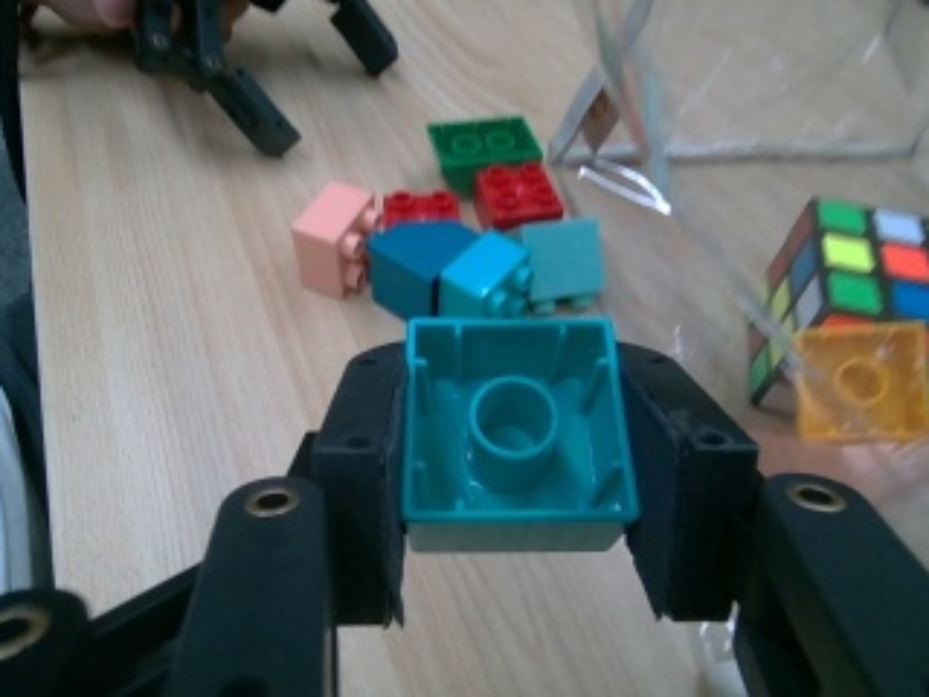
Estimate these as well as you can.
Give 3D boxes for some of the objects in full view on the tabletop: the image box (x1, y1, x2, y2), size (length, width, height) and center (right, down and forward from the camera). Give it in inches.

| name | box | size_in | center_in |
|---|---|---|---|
| blue toy brick | [369, 221, 476, 319] | [1.2, 1.2, 1.2] | [-0.7, -1.1, 9.6] |

